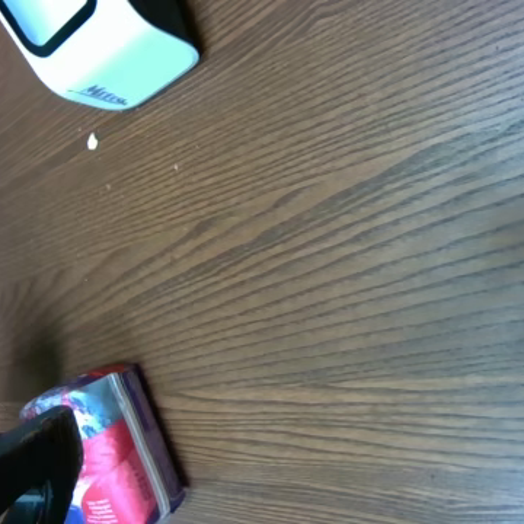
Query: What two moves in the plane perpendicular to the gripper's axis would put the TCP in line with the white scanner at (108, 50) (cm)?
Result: left: 11.1 / up: 6.9
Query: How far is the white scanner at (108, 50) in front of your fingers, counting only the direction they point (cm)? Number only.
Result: 21.2
